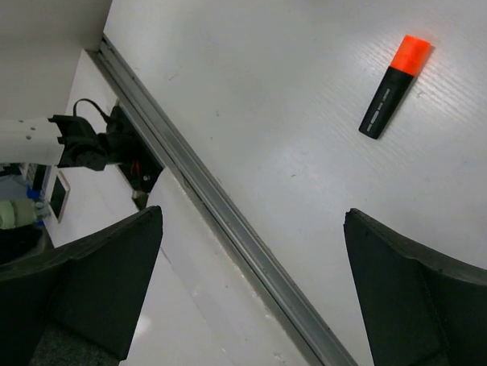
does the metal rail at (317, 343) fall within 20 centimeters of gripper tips no
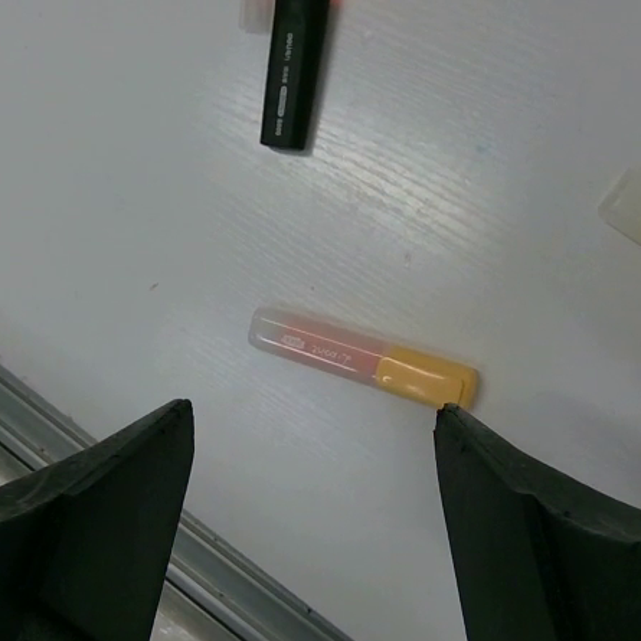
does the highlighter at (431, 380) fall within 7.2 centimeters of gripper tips no
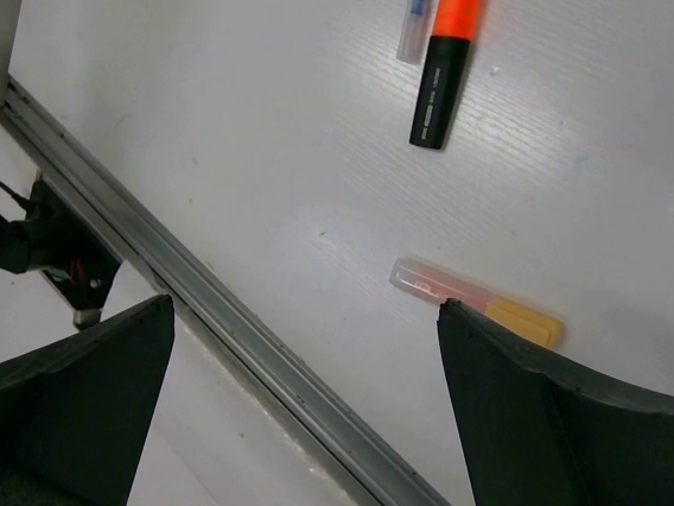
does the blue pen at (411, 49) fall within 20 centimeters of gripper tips no
